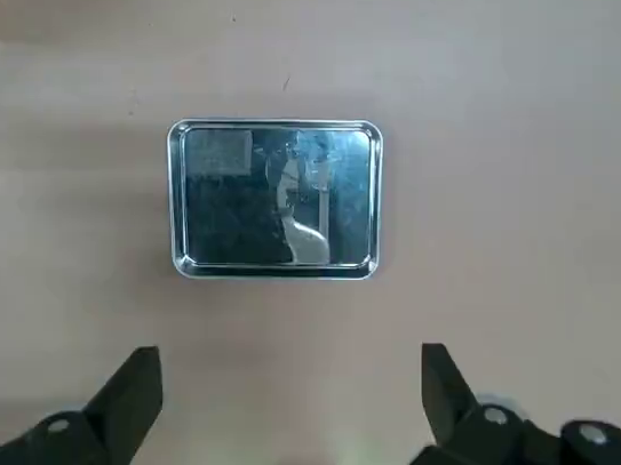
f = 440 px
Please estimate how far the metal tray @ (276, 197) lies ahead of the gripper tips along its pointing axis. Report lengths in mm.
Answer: 417
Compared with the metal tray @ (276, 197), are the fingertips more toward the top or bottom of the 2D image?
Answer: bottom
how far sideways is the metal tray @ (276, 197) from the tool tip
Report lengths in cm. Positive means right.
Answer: -4.9
